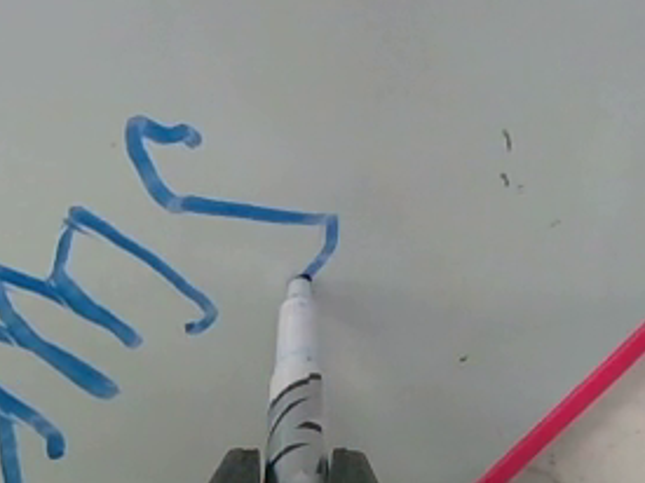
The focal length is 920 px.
What's the distance from my viewpoint to point column 632, row 99?
The depth is 18.6 cm.
The marker at column 292, row 371 — depth?
Roughly 15.5 cm from the viewpoint.
Next: point column 209, row 373 or point column 296, row 432, which is closer to the camera?
Point column 296, row 432 is in front.
Which is the more distant of point column 524, row 266 and point column 277, row 373?
Point column 524, row 266 is the more distant one.
